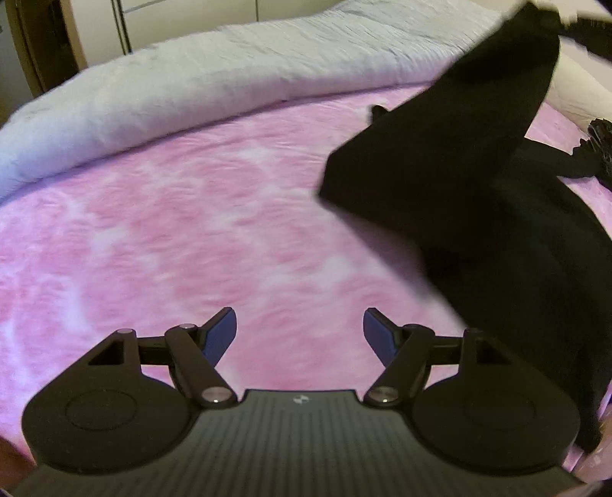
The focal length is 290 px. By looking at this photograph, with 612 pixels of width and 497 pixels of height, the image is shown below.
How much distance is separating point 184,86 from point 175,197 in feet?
0.722

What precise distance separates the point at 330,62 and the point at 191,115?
31.8cm

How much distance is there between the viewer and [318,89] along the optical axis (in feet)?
1.780

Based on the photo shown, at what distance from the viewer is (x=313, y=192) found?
0.397 meters

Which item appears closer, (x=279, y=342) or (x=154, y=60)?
(x=279, y=342)

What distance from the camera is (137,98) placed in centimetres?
39.7

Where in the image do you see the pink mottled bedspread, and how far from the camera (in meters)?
[191, 237], 0.352 meters

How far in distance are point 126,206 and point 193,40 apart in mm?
593

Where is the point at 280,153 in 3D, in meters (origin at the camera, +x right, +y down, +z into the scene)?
(-0.037, -0.155, 0.449)

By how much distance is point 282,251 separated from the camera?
1.117ft

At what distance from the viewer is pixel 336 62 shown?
1.733 feet

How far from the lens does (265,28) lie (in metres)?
0.668

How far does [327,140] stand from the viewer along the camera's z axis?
0.470 metres

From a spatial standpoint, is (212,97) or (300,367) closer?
(300,367)

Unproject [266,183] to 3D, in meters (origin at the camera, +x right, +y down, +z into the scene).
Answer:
(-0.054, -0.096, 0.409)

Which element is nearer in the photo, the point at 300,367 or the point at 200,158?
the point at 300,367

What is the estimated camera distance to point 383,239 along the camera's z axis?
1.152ft

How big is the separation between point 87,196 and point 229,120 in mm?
310
